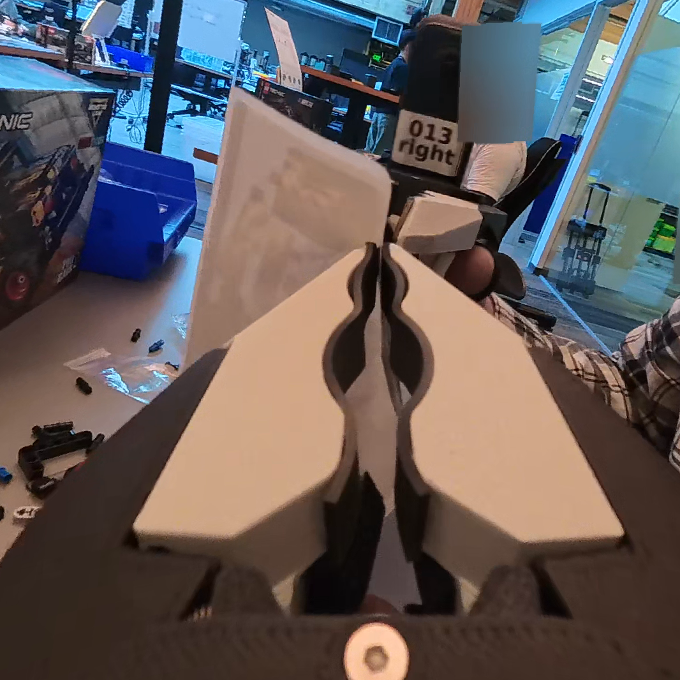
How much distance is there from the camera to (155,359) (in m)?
0.452

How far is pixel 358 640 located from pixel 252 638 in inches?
0.41

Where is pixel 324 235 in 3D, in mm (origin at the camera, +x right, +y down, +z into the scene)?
(-3, -30, 143)

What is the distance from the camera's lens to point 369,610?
0.939ft

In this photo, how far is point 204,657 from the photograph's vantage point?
0.174ft

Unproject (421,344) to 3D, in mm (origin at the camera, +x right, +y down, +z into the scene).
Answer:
(16, 0, 97)

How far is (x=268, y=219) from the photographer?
0.145 metres

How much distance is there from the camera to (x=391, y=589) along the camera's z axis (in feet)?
0.998

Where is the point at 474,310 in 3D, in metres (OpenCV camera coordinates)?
(0.028, -0.006, 0.103)

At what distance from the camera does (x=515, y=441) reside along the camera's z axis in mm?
76

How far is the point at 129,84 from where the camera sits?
11.637 ft

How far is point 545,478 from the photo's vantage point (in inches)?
2.77

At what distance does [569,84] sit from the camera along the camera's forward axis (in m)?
4.528
